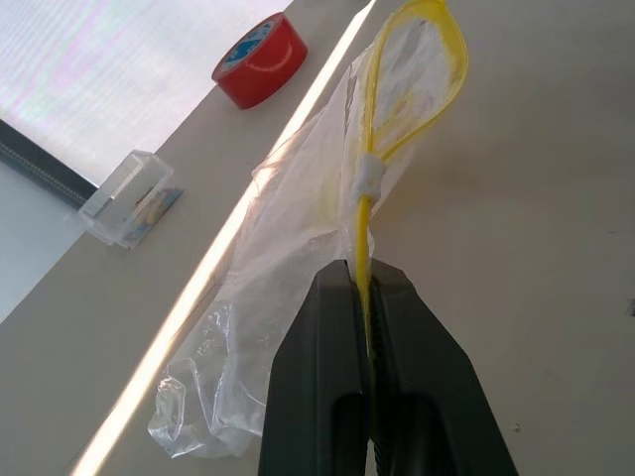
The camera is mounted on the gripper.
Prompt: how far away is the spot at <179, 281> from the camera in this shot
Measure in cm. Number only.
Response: 30.7

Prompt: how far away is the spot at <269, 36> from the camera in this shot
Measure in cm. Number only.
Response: 42.3

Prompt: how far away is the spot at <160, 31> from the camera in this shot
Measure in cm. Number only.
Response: 74.9

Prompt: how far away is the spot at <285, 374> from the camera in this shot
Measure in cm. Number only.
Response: 6.5

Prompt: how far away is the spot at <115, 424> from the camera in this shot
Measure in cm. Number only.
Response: 24.0

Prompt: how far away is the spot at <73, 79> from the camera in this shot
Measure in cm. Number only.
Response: 71.9

